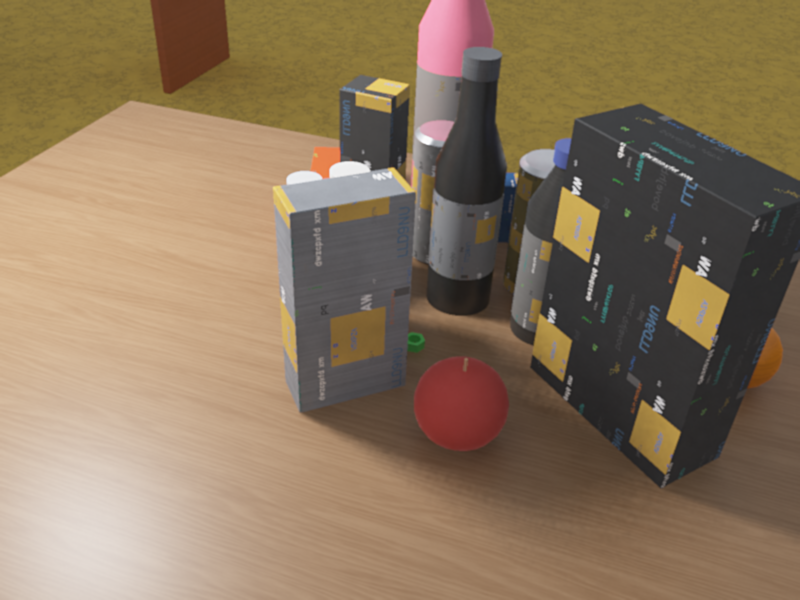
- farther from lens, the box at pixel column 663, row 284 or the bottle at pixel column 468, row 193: the bottle
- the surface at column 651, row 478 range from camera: 56.3cm
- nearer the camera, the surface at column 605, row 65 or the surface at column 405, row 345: the surface at column 405, row 345
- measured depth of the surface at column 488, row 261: 68.9cm
